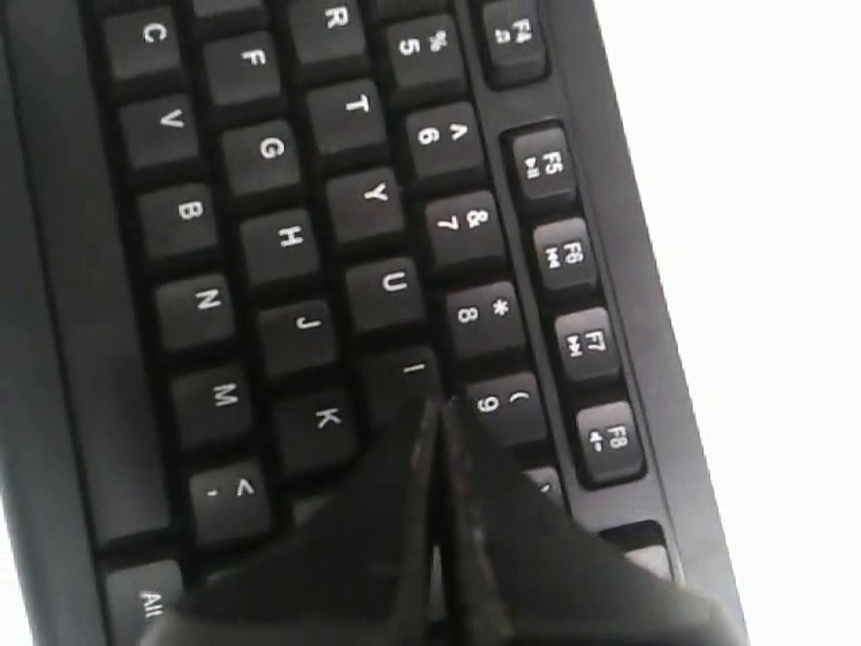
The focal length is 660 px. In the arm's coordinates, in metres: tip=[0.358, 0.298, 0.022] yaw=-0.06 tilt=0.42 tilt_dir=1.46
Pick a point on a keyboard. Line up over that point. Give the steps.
Keyboard: at (324, 214)
Where the gripper would land: (434, 468)
Error right in the picture: about -0.024 m
Error up in the picture: about 0.052 m
Picture right, in the arm's axes = (cos(yaw), sin(yaw)) = (cos(-0.06), sin(-0.06)) = (0.998, -0.060)
Picture up, in the arm's axes = (-sin(yaw), cos(yaw)) = (0.060, 0.998)
Move = error right * picture right + error up * picture up = -0.024 * (0.998, -0.060) + 0.052 * (0.060, 0.998) = (-0.021, 0.053) m
Goal = tip + move = (0.358, 0.298) + (-0.021, 0.053) = (0.337, 0.351) m
Distance to move = sqrt((-0.021)^2 + 0.053^2) = 0.057 m
Lined up already (within 0.02 m)? 0.057 >= 0.02, so no
